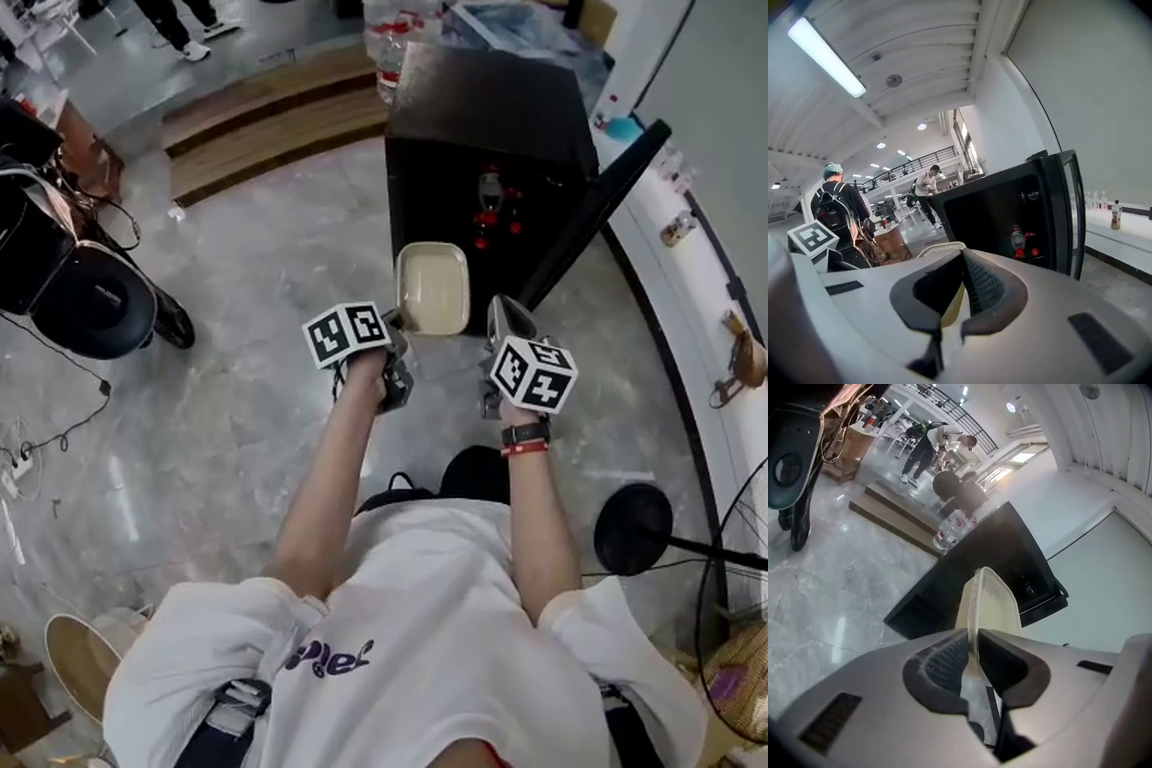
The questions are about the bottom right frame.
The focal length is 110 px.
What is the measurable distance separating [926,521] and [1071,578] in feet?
7.593

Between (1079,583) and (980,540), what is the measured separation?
4.921 ft

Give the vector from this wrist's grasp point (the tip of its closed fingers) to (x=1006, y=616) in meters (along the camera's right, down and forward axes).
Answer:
(0.058, 0.019, 0.070)

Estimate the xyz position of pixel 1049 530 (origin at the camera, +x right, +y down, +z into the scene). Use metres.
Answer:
(1.239, -0.643, 1.250)

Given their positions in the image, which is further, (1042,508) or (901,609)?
(1042,508)

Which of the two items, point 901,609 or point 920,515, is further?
point 920,515

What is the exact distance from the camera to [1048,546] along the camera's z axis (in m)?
1.198

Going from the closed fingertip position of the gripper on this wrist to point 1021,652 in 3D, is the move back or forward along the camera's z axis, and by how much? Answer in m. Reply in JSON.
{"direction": "back", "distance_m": 0.051}

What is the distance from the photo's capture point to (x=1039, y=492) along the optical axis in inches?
60.64

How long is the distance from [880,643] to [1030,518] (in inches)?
96.69

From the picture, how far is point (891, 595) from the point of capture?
1.048 metres

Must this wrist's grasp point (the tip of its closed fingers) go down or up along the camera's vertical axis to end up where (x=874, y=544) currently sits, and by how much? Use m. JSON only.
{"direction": "up", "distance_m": 0.405}

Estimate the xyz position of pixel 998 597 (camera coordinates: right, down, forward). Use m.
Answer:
(0.065, 0.036, 0.183)

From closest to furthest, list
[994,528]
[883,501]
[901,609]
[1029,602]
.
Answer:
1. [994,528]
2. [1029,602]
3. [901,609]
4. [883,501]

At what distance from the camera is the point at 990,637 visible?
0.088 metres

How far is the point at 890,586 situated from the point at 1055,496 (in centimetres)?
273.1

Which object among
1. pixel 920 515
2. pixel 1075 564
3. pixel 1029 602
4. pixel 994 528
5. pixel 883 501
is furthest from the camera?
pixel 920 515

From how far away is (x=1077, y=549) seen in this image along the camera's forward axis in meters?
1.056

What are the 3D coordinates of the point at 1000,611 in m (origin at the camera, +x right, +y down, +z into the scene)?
(0.064, 0.058, 0.173)

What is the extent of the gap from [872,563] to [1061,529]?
2304 millimetres

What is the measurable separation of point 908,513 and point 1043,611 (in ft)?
6.633

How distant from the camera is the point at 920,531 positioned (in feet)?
5.722

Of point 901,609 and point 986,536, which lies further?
point 901,609

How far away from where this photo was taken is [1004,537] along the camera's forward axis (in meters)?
0.310

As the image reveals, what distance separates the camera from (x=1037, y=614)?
38.5 centimetres

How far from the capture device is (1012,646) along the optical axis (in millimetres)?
67

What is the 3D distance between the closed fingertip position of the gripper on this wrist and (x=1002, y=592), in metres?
0.104
